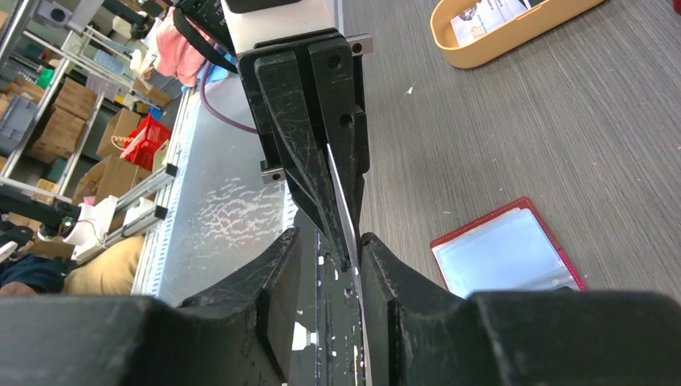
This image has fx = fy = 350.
Q: From where this photo was taken, how far away is the card holder near 502,253, in metres?
A: 0.308
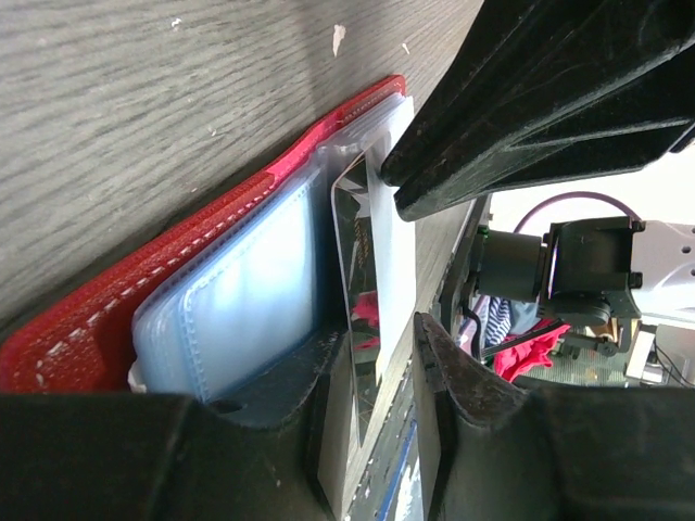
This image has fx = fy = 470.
Q: From where this photo was taken, how far away is the spot at pixel 664,77, in metres?
A: 0.112
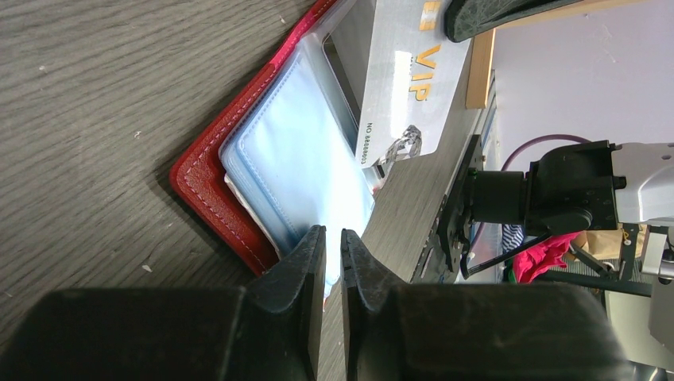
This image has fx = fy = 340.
Q: From where this photo was taken, how far away is the spot at pixel 140,277, in metres?
A: 0.093
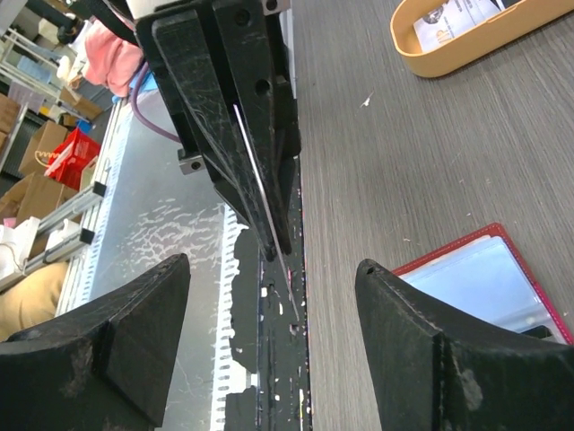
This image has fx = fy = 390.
Q: From where this photo was taken, how far away is the card near 258,186, in metres?
A: 0.188
